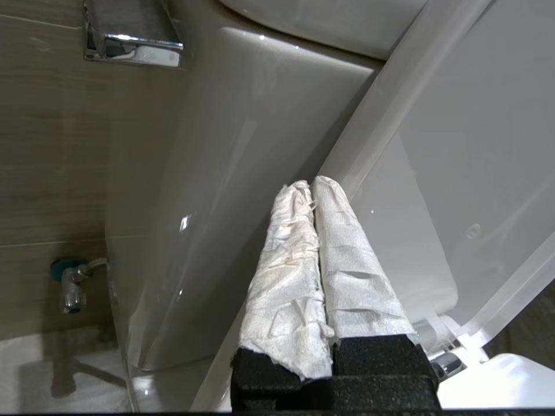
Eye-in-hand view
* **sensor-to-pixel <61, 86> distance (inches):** 14.6
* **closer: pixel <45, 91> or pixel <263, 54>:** pixel <263, 54>
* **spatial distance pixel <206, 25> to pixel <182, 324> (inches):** 7.5
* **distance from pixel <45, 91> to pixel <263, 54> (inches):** 13.4
